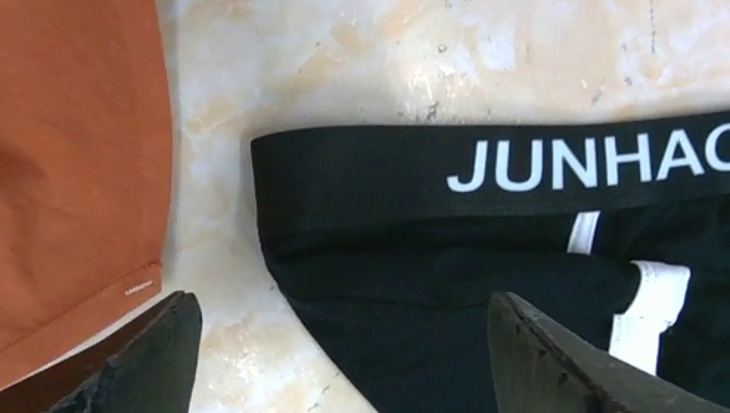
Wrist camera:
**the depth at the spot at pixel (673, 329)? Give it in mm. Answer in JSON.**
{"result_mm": 239}

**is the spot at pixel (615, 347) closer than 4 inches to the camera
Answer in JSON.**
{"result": false}

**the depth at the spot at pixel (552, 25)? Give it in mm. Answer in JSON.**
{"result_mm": 215}

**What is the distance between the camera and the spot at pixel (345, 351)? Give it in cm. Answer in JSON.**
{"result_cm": 20.7}

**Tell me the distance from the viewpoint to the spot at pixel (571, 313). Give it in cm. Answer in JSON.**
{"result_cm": 21.9}

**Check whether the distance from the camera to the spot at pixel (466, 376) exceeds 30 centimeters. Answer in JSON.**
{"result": false}

